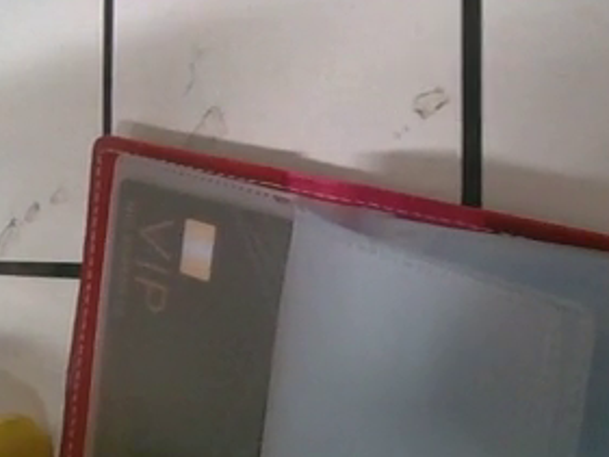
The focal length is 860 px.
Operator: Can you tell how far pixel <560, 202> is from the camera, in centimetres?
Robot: 12.6
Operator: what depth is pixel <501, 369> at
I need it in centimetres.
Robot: 11.9
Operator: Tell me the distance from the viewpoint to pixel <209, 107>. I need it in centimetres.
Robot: 18.0
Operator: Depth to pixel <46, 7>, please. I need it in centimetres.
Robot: 22.4
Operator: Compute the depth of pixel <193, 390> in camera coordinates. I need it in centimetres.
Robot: 16.7
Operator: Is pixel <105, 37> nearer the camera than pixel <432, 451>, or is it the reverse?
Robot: pixel <432, 451>
